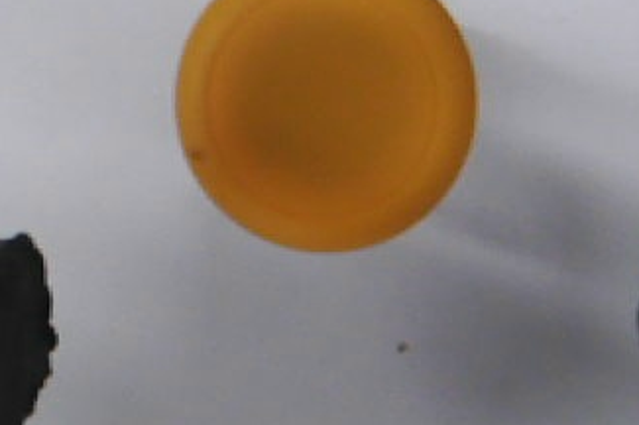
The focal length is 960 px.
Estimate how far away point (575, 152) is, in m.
0.192
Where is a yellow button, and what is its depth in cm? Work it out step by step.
Pixel: (327, 99)
Edge pixels: (177, 99), (474, 99)
Span in pixels = 474 - 177 = 297 px
True span ≈ 3.7 cm
Distance = focal length × true span / span in pixels = 960 × 3.7 / 297 = 12.0 cm
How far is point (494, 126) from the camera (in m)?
0.193
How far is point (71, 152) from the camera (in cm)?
19.7
